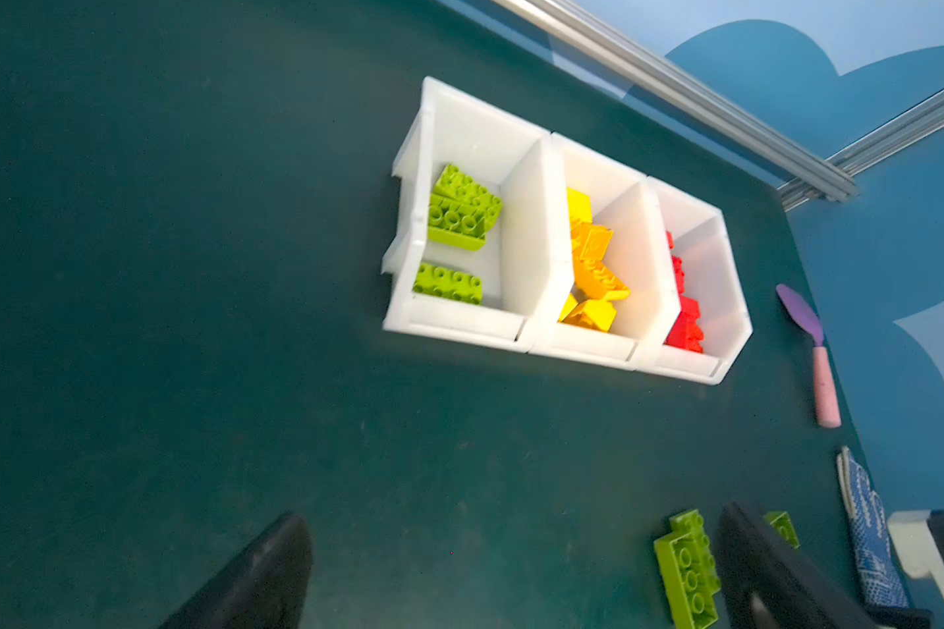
Query: A person stands across from the camera looking straight at it. To that person, is the green brick at (458, 186) on the right or left side of the green lego at (682, 550)?
Result: Right
Query: If this image were spun half a turn, would the gripper appear left of the green lego at (682, 550)?
Result: No
